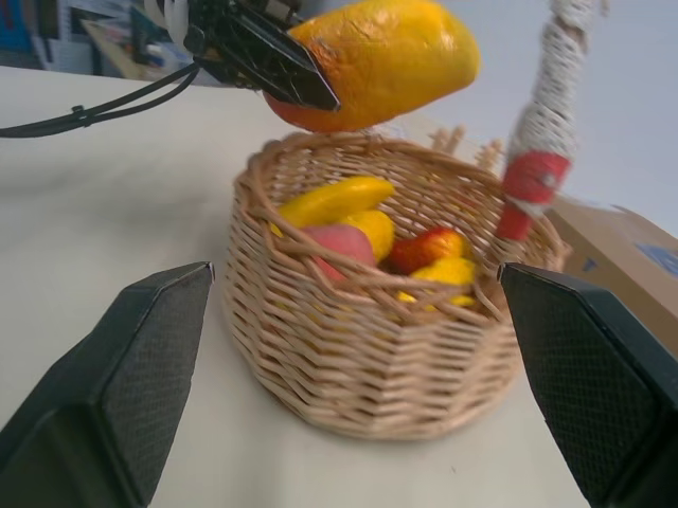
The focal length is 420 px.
what is distance of the wicker basket seen at (x=371, y=360) to the camera
In cm, please. Roughly is fine.
Answer:
Depth: 18 centimetres.
what is distance of the spot at pixel (x=458, y=381) to the camera
In cm, please. Roughly is fine.
Answer:
Depth: 18 centimetres.
what is distance of the spot at pixel (x=218, y=46) to the camera
In cm, please. Roughly is fine.
Answer:
Depth: 20 centimetres.
what is distance of the spot at pixel (x=348, y=221) to the camera
In cm, please. Roughly is fine.
Answer:
Depth: 30 centimetres.
what is distance of the spot at pixel (x=369, y=215) to the camera
In cm, please. Roughly is fine.
Answer:
Depth: 31 centimetres.
what is distance of the spot at pixel (x=345, y=16) to the camera
In cm, please. Roughly is fine.
Answer:
Depth: 20 centimetres.
dist the spot at pixel (x=413, y=184) to the wicker basket seen at (x=371, y=360), in cm? Roughly is fine.
Answer:
Roughly 20 centimetres.
please estimate depth for the spot at pixel (x=346, y=75)
In cm, please. Roughly is fine.
Answer:
Estimated at 20 centimetres.
